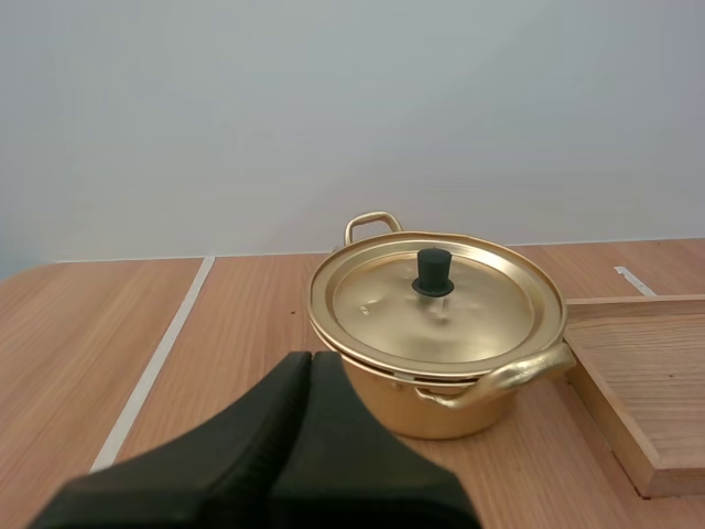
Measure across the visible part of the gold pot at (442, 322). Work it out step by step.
True size ≈ 18.7 cm
Opposite edges: (365, 214), (507, 409)
Size in pixels = √((507 − 365)² + (409 − 214)²) = 241 px
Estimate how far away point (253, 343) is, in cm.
35.9
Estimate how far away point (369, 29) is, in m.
0.385
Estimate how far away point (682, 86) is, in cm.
42.3
